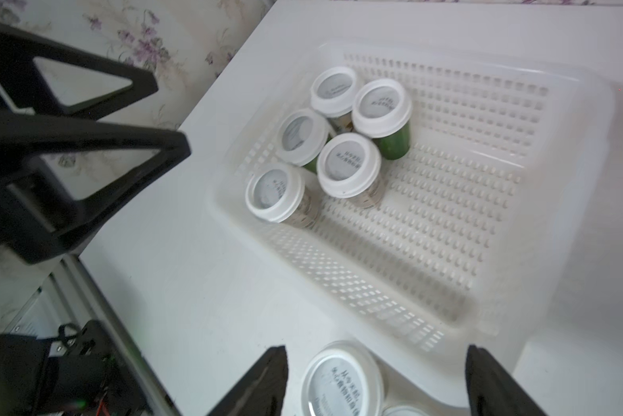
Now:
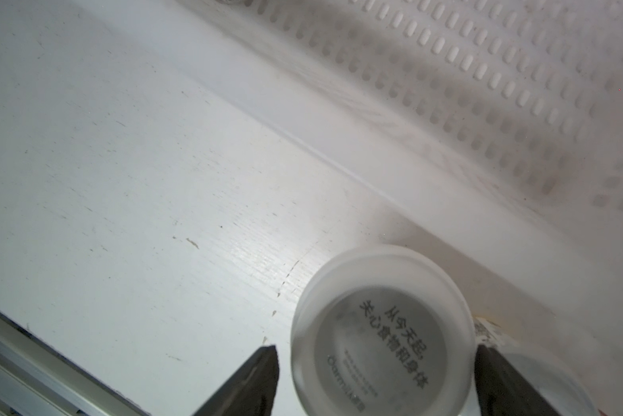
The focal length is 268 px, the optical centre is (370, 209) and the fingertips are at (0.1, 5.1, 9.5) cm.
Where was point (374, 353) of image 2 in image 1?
[335, 395]
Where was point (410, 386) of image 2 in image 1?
out of view
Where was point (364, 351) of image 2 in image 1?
[331, 394]
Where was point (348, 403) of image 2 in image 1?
out of view
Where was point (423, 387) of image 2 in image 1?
out of view
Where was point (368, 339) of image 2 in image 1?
[333, 387]
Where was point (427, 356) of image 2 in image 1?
[359, 399]
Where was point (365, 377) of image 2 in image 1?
[330, 408]
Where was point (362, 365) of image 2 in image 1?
[329, 402]
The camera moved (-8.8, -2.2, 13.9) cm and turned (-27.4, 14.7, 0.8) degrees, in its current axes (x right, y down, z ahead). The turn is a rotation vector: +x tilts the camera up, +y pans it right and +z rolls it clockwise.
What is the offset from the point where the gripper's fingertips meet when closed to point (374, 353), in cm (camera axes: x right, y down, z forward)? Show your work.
In image 1: (335, 395)
Lens distortion: small, but non-square pixels can throw off triangulation
Depth by eye ≈ 10.1 cm
Right of the camera ≈ 0.1 cm
Down from the camera ≈ 5.1 cm
From the fingertips = (right, down, depth) - fingertips = (0.1, 5.1, 10.1) - (0.1, 5.1, 9.5) = (0.0, 0.0, 0.6) cm
Is that point where the fingertips would close? maybe
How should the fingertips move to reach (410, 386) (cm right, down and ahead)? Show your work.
In image 1: out of view, so can't triangulate
Depth by eye ≈ 10.1 cm
Right of the camera ≈ 1.5 cm
Down from the camera ≈ 6.2 cm
From the fingertips = (right, down, depth) - fingertips = (1.5, 6.2, 10.1) - (0.1, 5.1, 9.5) = (1.4, 1.1, 0.6) cm
Is that point where the fingertips would close? maybe
